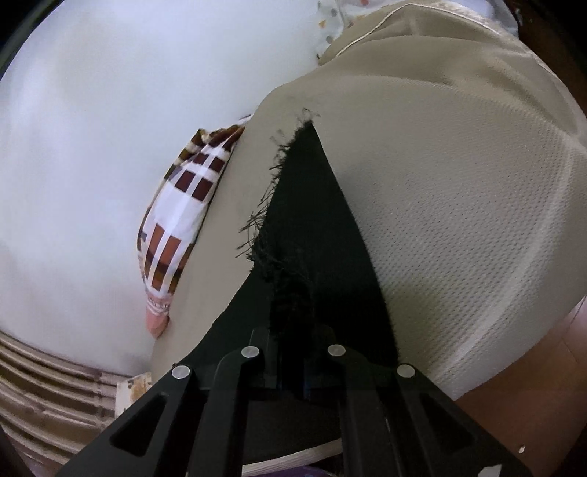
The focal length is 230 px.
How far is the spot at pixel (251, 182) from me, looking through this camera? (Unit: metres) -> 0.305
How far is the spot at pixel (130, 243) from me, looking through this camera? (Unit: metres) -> 0.602
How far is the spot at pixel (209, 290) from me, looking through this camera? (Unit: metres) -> 0.326
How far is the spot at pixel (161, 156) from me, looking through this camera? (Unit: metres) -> 0.503
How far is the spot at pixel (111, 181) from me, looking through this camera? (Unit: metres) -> 0.474
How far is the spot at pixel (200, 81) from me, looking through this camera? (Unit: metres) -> 0.421
